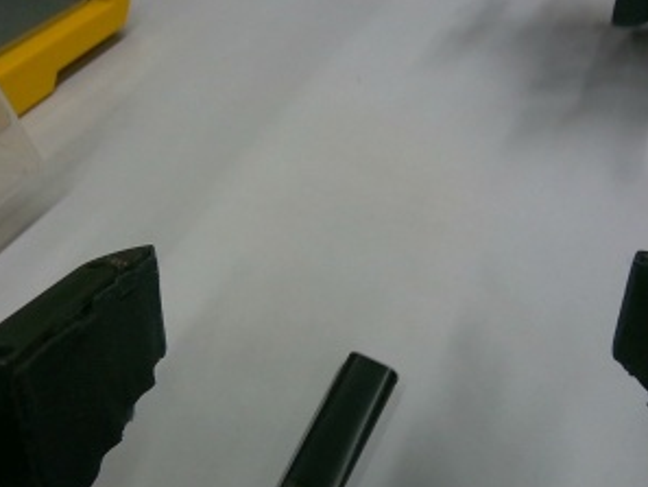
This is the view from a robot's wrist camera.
From the viewpoint, the point at x=448, y=276 is farther than the point at x=596, y=437 by approximately 1.6 in.
From the viewpoint, the point at x=256, y=184 is farther than the point at x=638, y=280 by approximately 5.7 in.
From the viewpoint, the point at x=79, y=16 is farther than the point at x=79, y=394 by approximately 8.3 in.
From the viewpoint, the point at x=337, y=311 is farther than the bar at x=334, y=429 by approximately 1.4 in.
The distance of the point at x=79, y=394 from the bar at x=334, y=429 is about 3.8 in.
